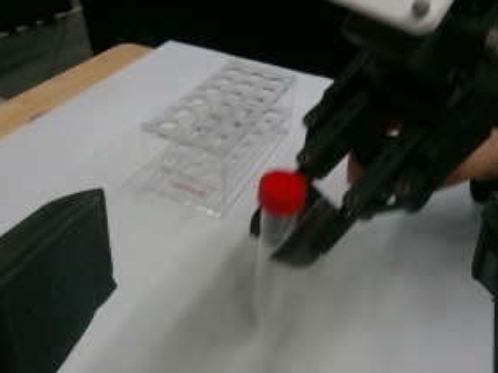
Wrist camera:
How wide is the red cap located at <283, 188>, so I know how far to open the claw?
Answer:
approximately 0.021 m
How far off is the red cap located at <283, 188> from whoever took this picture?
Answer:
approximately 0.167 m
